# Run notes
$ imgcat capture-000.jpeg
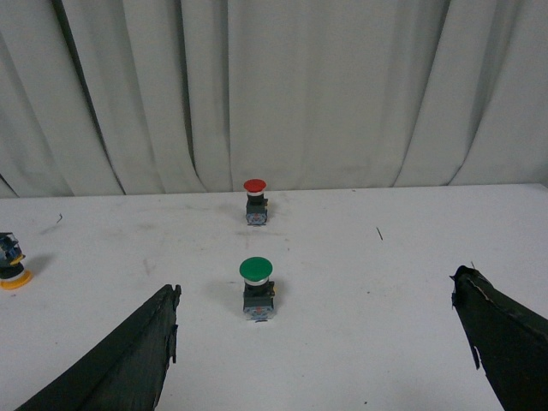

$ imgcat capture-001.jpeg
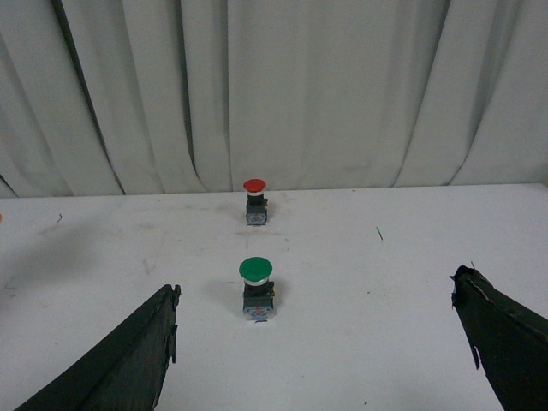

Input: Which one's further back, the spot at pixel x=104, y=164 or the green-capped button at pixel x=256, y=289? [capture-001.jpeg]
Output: the spot at pixel x=104, y=164
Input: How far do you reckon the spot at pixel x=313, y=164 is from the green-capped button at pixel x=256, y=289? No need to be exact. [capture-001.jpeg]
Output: 0.35 metres
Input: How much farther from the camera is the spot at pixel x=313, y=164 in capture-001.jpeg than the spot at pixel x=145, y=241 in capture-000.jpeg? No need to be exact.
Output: 0.09 metres
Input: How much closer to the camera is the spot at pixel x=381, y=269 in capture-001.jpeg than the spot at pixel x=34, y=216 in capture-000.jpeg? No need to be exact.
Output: 0.16 metres
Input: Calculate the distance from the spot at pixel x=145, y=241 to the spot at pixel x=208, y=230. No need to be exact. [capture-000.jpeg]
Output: 0.11 metres
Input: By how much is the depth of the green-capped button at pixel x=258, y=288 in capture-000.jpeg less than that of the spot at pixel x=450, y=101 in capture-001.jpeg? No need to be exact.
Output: 0.20 metres
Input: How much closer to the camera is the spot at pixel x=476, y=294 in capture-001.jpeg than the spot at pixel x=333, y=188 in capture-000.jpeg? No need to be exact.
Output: 0.63 metres
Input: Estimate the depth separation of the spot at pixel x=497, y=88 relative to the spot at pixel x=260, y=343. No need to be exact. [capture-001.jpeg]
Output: 0.19 metres
